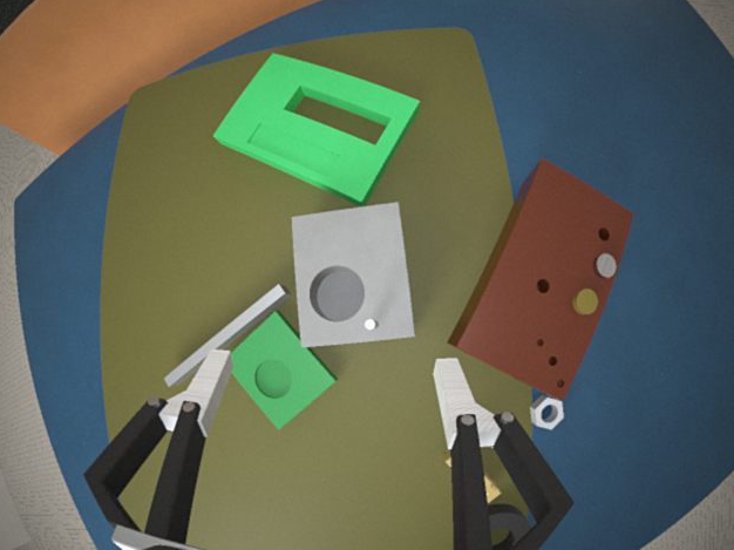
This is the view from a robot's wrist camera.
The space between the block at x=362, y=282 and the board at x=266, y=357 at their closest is 0.2 inches.
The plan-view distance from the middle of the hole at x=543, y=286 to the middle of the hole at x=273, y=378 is 8.8 inches.
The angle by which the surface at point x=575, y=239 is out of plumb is 90 deg.
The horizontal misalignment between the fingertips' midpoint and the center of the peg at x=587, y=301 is 6.6 inches.
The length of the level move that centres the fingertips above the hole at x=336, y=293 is 1.8 inches.
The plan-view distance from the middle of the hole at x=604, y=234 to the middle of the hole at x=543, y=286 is 2.7 inches.
